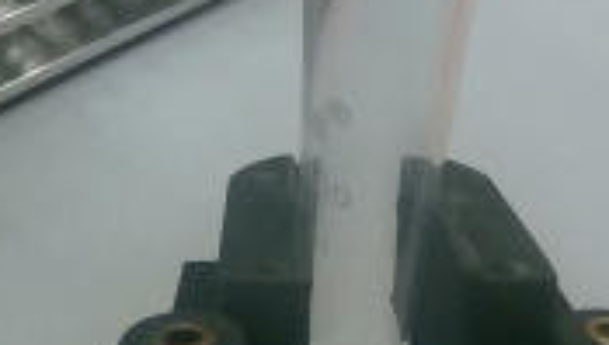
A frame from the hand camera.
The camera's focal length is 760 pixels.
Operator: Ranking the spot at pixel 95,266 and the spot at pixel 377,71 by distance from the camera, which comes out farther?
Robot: The spot at pixel 95,266.
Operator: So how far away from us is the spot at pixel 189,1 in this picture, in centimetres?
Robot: 39.9 cm.
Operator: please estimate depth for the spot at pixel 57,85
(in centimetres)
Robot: 37.0 cm.
